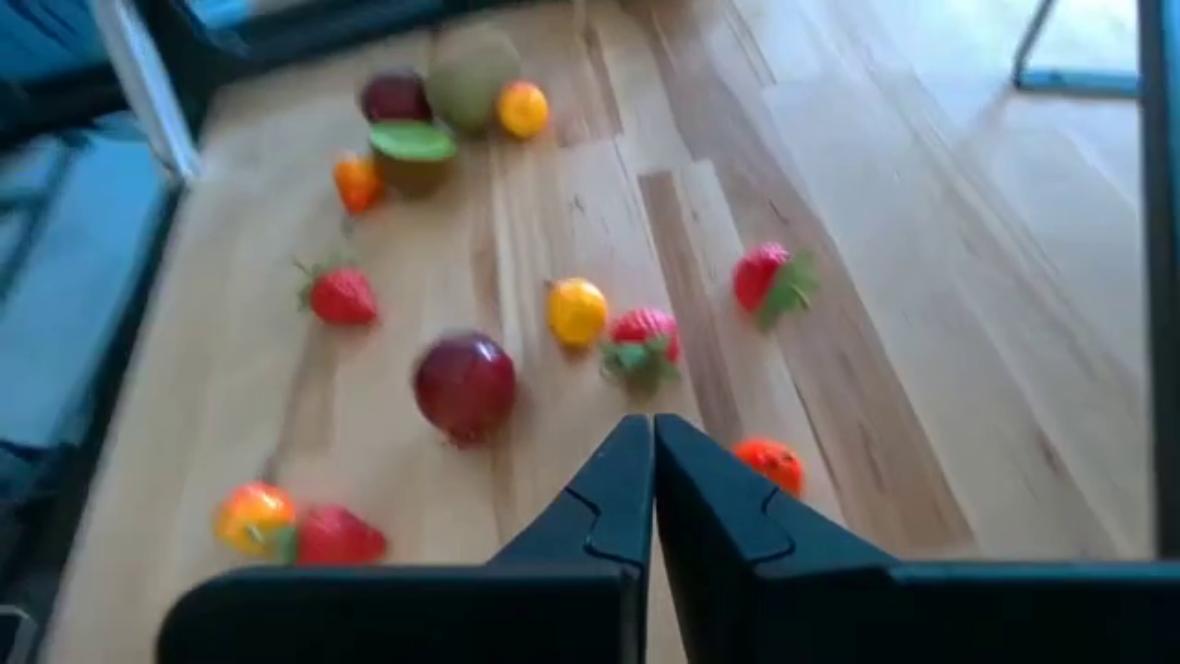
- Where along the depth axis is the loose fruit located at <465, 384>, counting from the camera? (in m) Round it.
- In this image, the depth of the loose fruit located at <465, 384> is roughly 0.26 metres.
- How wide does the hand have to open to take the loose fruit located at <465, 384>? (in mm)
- The physical width of the loose fruit located at <465, 384> comes out to 47 millimetres.
